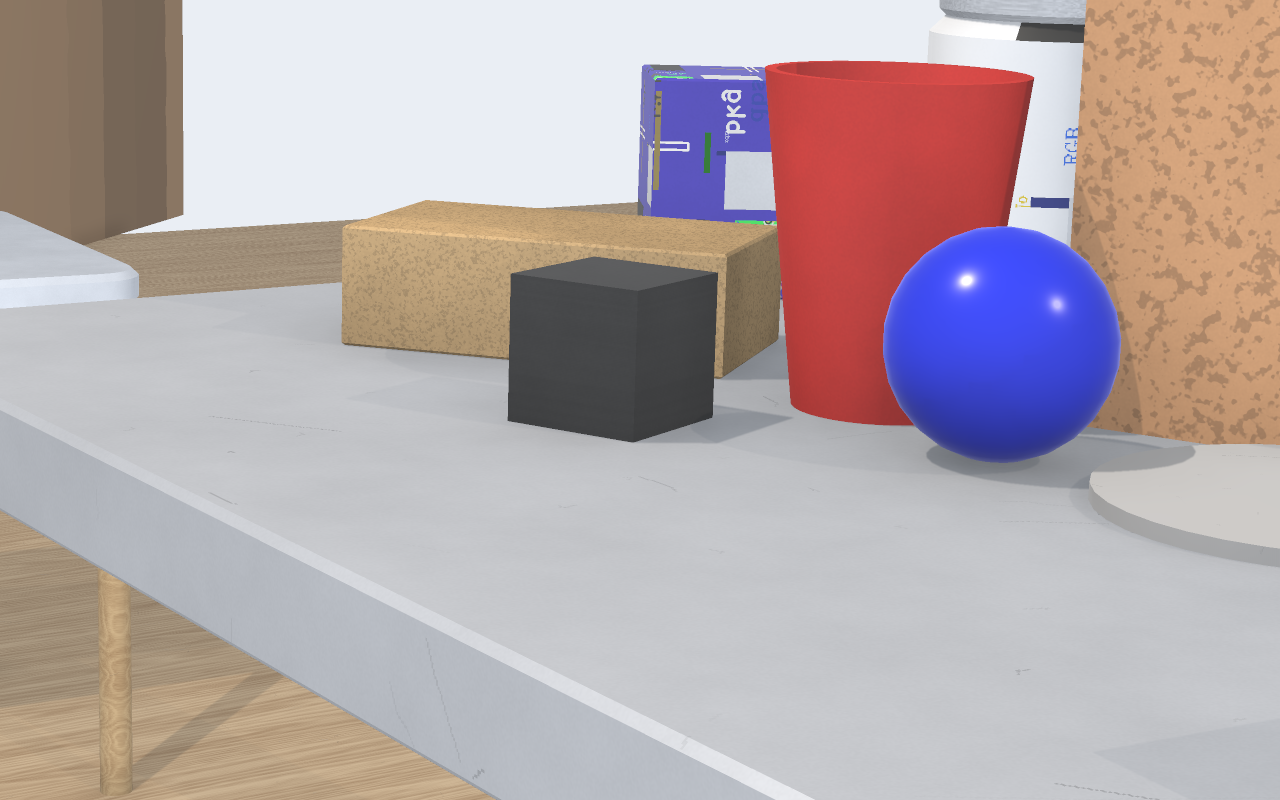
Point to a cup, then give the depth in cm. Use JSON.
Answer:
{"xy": [877, 204], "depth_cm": 65.4}

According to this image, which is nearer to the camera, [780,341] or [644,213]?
[780,341]

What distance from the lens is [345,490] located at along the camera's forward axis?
58.8 cm

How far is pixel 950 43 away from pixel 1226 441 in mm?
171

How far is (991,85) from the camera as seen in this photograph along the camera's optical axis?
0.650 meters

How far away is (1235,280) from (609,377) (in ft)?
0.516

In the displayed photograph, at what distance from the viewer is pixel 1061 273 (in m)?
0.611

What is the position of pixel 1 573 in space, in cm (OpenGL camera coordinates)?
(-71.8, -19.5, -295.1)

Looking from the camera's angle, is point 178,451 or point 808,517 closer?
point 808,517

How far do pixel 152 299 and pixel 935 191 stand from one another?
28.1 cm

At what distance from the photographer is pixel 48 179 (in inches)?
201.47

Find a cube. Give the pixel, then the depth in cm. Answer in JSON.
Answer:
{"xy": [612, 347], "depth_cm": 64.2}

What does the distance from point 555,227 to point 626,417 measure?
127mm

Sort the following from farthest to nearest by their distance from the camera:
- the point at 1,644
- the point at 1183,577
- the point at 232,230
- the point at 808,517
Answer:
1. the point at 232,230
2. the point at 1,644
3. the point at 808,517
4. the point at 1183,577

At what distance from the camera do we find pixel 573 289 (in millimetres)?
646

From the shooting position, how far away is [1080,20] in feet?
2.490

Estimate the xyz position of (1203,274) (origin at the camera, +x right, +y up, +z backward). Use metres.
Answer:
(0.141, 0.031, -0.655)

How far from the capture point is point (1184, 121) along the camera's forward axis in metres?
0.651

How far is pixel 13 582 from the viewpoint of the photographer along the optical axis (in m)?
2.917
